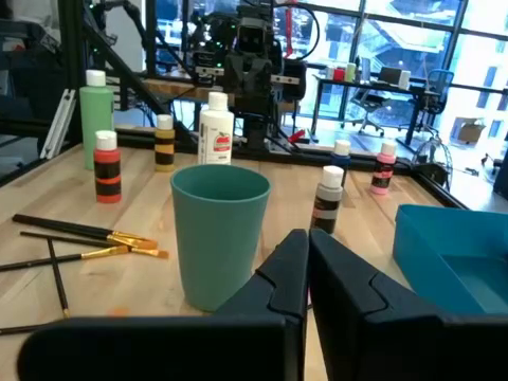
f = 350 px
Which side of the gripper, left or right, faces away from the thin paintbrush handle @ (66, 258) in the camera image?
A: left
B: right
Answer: B: right
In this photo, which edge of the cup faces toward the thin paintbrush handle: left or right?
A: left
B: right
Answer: A: left
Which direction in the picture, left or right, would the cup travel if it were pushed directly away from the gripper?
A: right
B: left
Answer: B: left
